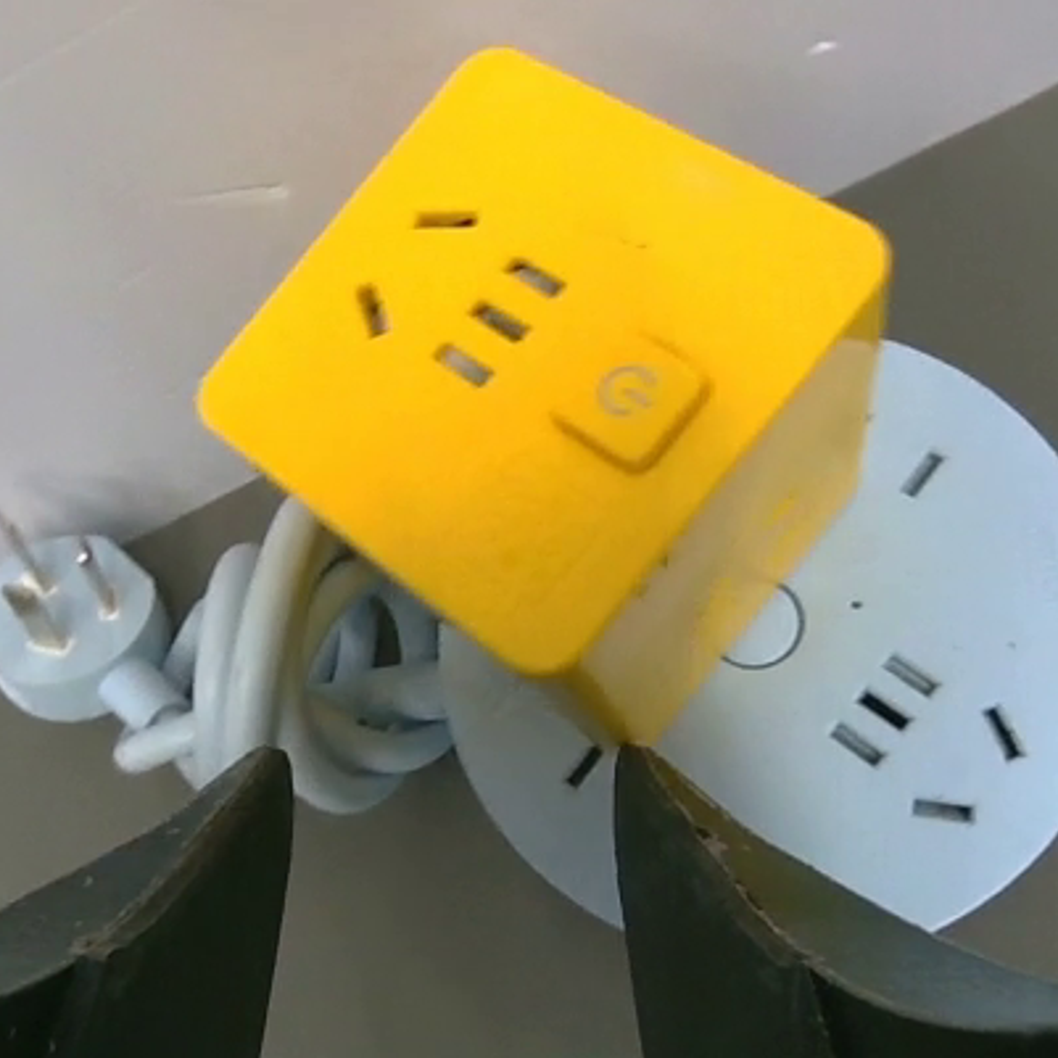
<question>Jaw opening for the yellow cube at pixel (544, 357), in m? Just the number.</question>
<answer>0.074</answer>
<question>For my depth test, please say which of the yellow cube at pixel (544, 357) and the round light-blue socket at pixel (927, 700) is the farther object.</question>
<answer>round light-blue socket</answer>
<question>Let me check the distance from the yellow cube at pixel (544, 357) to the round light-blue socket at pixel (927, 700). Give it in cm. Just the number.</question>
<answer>7.5</answer>
